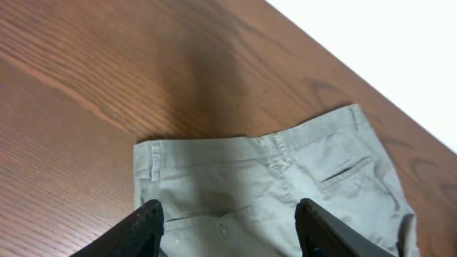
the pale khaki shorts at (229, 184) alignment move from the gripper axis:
left 1 mm; down 155 mm
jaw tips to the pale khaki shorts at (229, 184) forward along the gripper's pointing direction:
204 mm
